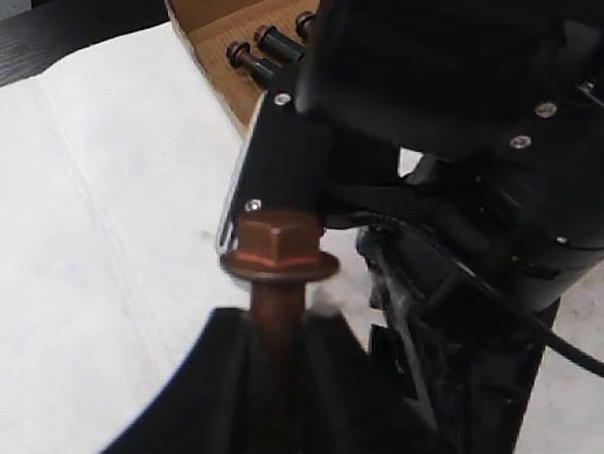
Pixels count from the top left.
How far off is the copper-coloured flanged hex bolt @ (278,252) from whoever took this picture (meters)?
0.110 m.
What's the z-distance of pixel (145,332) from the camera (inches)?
15.1 in.
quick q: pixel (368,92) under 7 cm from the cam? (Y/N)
N.
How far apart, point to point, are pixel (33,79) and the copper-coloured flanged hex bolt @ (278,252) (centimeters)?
44.2 cm.
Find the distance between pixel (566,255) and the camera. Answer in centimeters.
19.5 cm.
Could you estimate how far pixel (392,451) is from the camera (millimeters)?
77 mm.
